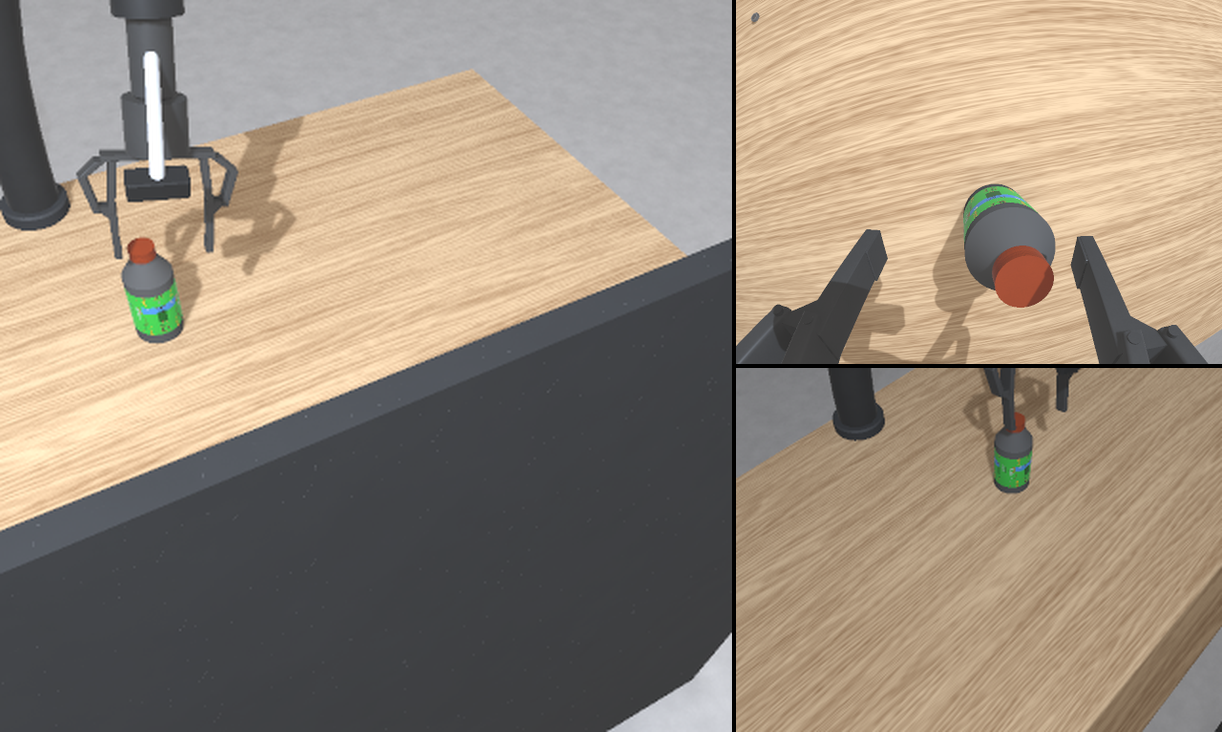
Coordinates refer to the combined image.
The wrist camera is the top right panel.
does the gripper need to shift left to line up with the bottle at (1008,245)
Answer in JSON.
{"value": false}
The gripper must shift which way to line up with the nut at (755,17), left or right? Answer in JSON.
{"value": "left"}
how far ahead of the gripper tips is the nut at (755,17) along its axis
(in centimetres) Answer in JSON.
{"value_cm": 14.4}
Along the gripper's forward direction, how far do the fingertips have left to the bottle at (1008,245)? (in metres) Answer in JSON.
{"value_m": 0.017}
